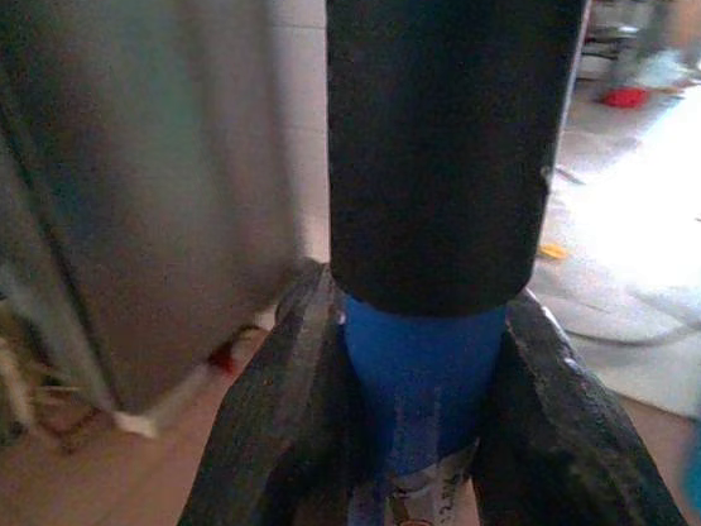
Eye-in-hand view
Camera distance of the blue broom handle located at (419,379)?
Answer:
It's roughly 6.4 centimetres from the lens.
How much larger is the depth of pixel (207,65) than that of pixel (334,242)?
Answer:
Estimated 87.0 centimetres.
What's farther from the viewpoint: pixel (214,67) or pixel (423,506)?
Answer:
Pixel (214,67) is deeper.
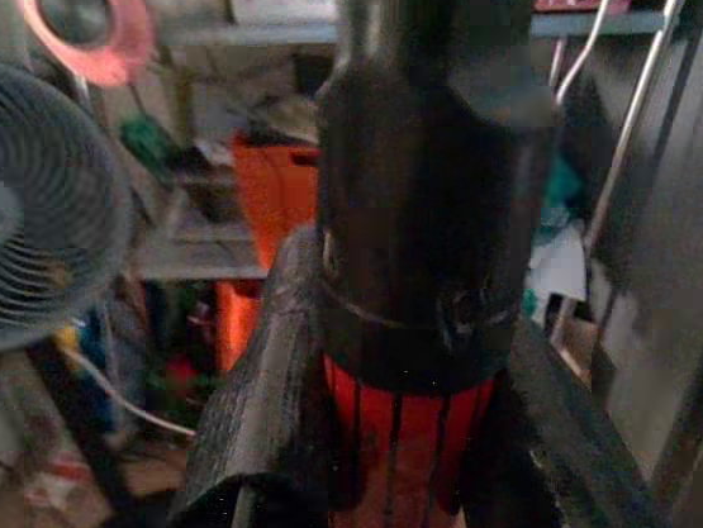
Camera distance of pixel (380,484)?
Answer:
It's roughly 6.7 centimetres from the lens.
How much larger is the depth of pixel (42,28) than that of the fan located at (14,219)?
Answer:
Estimated 14.1 centimetres.
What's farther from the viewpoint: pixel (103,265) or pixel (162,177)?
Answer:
Pixel (162,177) is deeper.
